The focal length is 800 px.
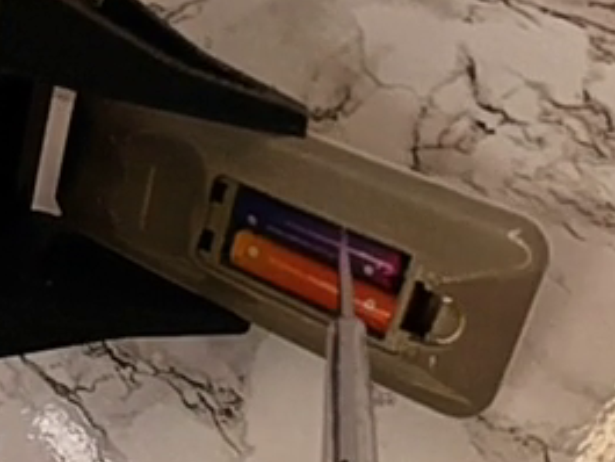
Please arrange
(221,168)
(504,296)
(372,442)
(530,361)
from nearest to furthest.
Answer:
1. (372,442)
2. (504,296)
3. (221,168)
4. (530,361)

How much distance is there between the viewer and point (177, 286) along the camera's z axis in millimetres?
204

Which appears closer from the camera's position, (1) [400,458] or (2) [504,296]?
(2) [504,296]

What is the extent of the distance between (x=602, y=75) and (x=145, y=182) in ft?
0.467

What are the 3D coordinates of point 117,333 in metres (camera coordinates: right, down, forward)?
(-0.046, 0.026, 0.193)

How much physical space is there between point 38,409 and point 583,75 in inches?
8.15

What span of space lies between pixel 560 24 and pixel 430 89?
0.159ft

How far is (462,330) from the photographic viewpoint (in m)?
0.169

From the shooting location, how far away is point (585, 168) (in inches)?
8.94

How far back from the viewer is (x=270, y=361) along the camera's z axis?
0.236m

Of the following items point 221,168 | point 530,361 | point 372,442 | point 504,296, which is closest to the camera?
point 372,442

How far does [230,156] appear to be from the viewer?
0.187 meters

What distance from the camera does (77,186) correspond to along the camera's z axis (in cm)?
21.1

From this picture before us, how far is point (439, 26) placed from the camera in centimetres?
25.9

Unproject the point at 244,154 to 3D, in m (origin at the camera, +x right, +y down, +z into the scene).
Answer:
(-0.015, -0.018, 0.185)

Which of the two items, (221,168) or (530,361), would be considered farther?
(530,361)

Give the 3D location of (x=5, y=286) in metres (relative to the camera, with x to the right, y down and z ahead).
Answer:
(-0.073, 0.015, 0.186)

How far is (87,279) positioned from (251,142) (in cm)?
5.8

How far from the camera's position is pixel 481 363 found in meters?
0.170

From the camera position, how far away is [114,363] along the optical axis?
25.1cm

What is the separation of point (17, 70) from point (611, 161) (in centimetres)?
16.6

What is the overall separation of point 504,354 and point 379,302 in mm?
30
